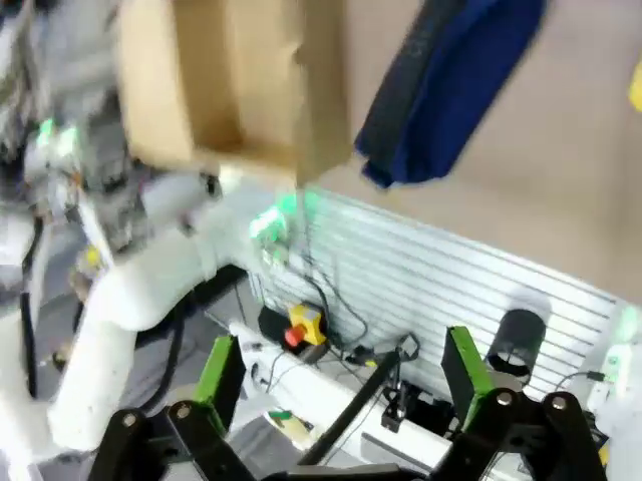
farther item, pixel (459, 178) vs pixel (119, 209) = pixel (119, 209)
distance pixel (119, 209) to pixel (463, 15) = 2486 mm
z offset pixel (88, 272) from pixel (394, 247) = 1801 mm
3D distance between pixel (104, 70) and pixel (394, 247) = 2509 mm
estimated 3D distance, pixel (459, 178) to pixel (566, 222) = 108 mm
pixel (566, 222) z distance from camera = 270 mm
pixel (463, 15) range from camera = 171 mm
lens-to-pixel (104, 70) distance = 2036 mm
